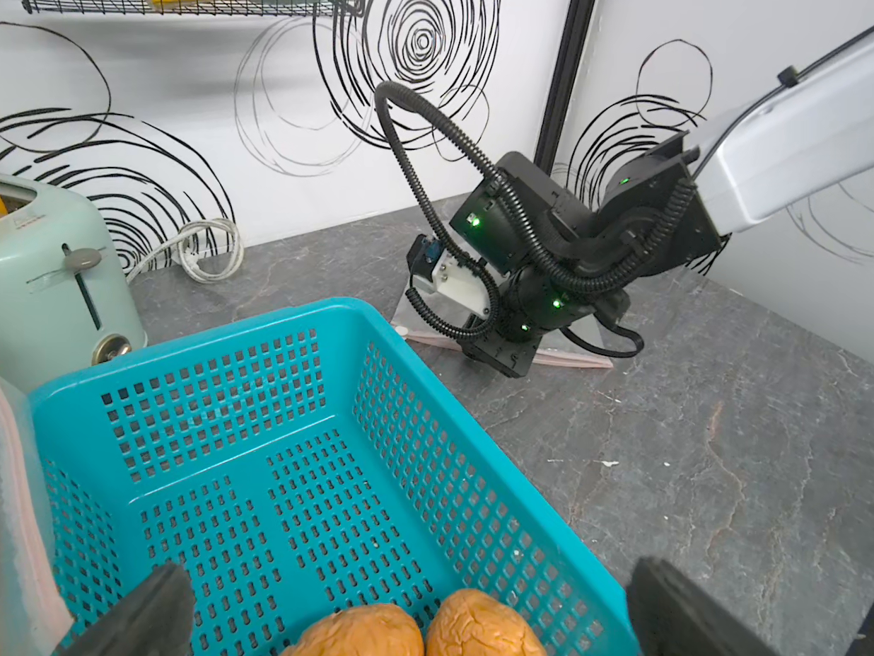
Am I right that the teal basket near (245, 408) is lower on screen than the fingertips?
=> No
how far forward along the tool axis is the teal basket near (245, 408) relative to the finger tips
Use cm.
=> 26.6 centimeters
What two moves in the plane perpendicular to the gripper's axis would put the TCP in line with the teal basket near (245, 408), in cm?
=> Left: 13.6 centimeters, down: 15.5 centimeters
